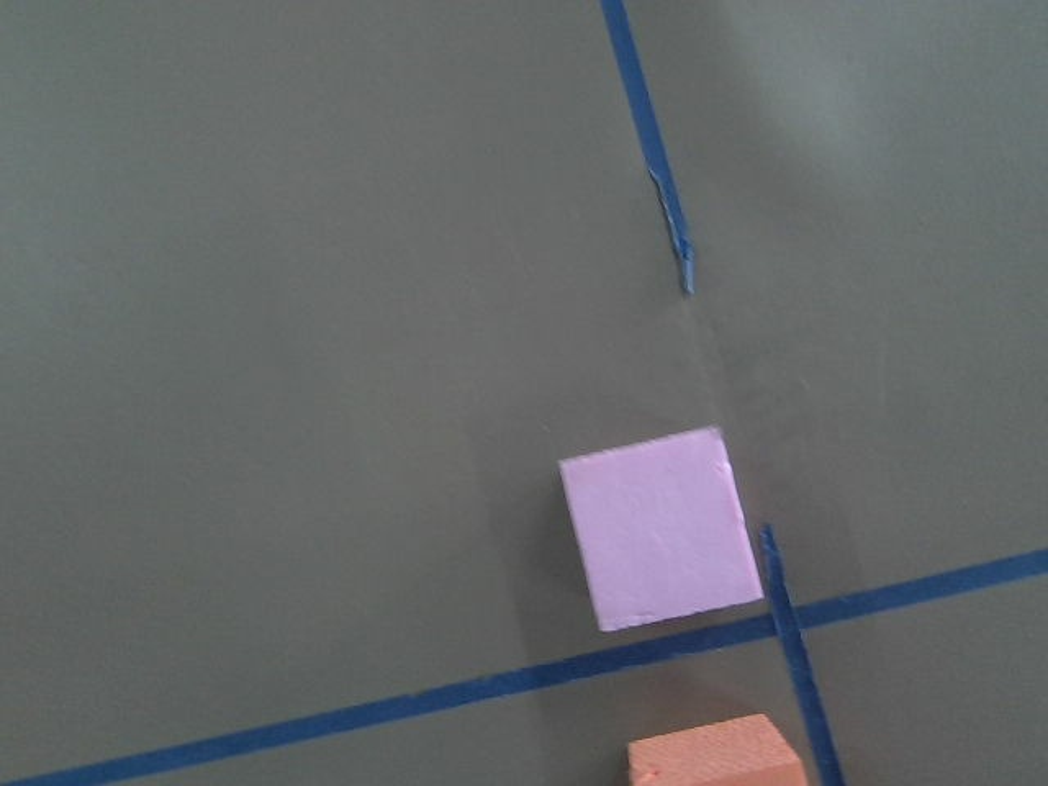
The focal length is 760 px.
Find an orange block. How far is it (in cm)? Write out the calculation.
Position in the image: (744, 752)
Edge pixels: (629, 749), (793, 749)
Span in pixels = 793 - 629 = 164 px
Real span ≈ 7.1 cm
Depth = focal length * real span / span in pixels = 760 * 7.1 / 164 = 32.9 cm
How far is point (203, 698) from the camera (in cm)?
38.3
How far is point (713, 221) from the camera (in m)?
0.38
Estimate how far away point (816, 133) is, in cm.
38.2
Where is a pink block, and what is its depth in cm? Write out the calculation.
Position in the image: (657, 511)
Edge pixels: (641, 444), (680, 614)
Span in pixels = sqrt((680 - 641)^2 + (614 - 444)^2) = 174 px
Real span ≈ 6.9 cm
Depth = focal length * real span / span in pixels = 760 * 6.9 / 174 = 30.1 cm
